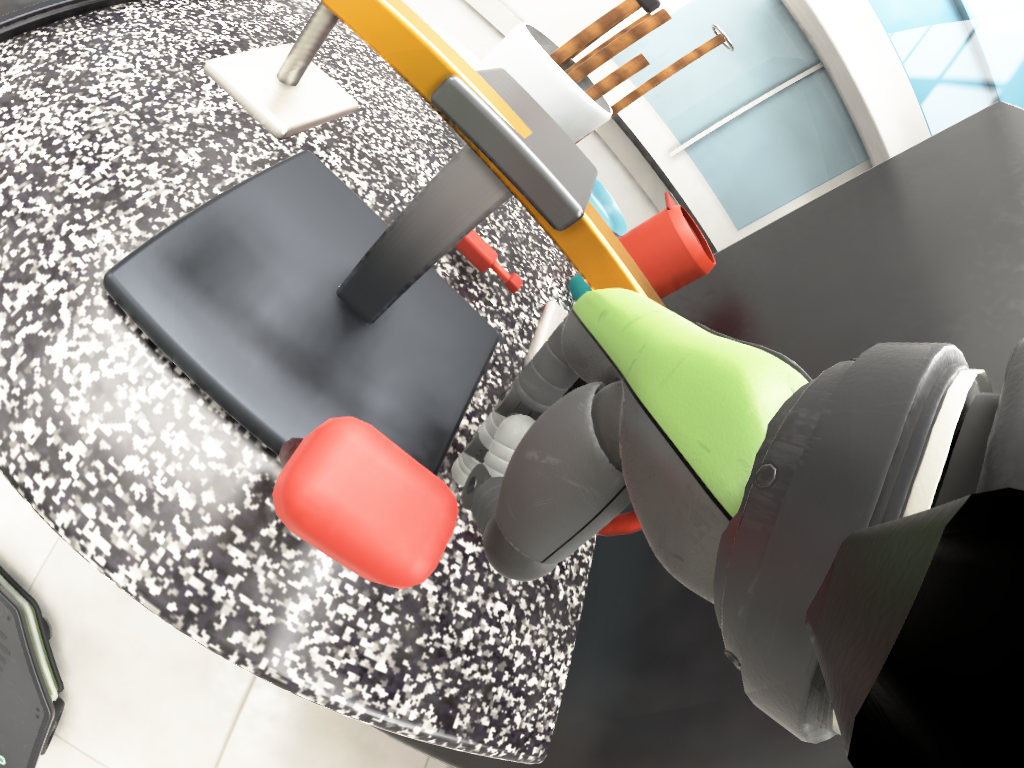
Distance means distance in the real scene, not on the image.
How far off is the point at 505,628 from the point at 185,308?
0.34 meters

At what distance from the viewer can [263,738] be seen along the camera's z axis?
2.313 feet

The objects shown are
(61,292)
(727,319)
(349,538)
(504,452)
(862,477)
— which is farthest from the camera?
(727,319)

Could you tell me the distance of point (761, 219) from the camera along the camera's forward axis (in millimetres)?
1189

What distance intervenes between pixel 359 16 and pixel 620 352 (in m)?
0.21

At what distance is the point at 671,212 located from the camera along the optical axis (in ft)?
2.17

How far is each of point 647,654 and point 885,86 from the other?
138.5 centimetres

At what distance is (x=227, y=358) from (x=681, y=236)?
65.7 centimetres

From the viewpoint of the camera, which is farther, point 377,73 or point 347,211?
point 377,73

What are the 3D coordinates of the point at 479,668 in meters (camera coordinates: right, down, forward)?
(-0.025, 0.223, 0.288)

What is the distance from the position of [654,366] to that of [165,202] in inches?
14.12

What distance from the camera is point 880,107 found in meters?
0.68

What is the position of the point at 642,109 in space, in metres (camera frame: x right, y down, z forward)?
(0.391, -0.823, 1.076)

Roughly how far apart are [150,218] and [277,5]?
1.574 feet

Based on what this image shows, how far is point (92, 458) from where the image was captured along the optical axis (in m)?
0.16

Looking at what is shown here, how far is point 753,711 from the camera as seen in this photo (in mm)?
263

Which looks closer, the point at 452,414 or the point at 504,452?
the point at 504,452

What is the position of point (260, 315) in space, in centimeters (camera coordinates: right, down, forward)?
(-17.1, -4.7, 25.7)

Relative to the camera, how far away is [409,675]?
24.8 cm

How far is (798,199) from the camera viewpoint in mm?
1096

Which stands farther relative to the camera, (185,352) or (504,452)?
(185,352)

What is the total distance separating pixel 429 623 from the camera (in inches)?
10.94

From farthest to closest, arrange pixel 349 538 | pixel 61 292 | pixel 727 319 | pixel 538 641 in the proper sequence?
pixel 727 319 > pixel 538 641 > pixel 61 292 > pixel 349 538
